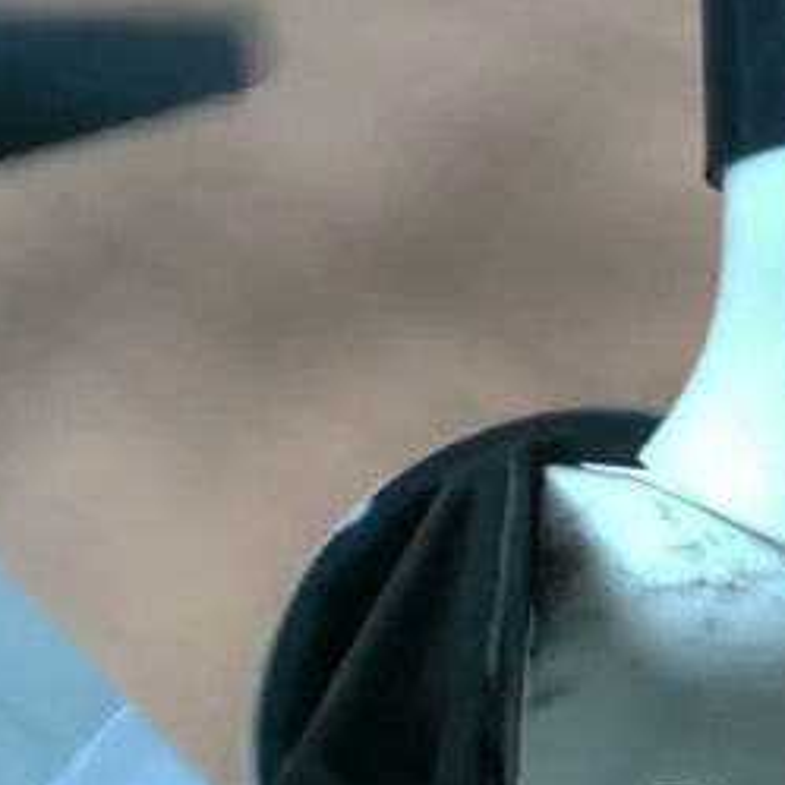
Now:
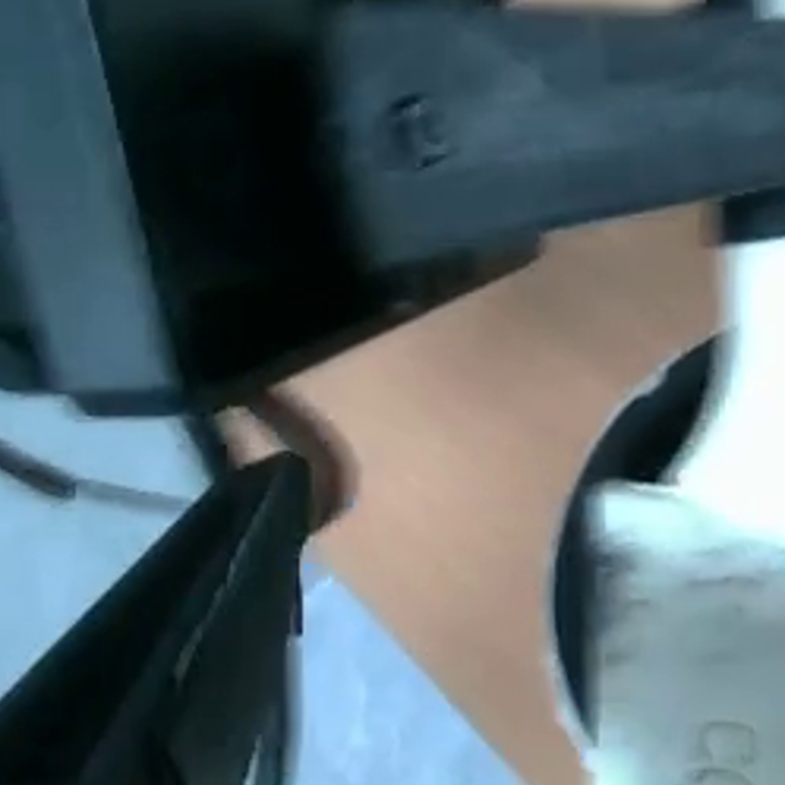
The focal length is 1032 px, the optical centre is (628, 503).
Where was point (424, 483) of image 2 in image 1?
[208, 590]
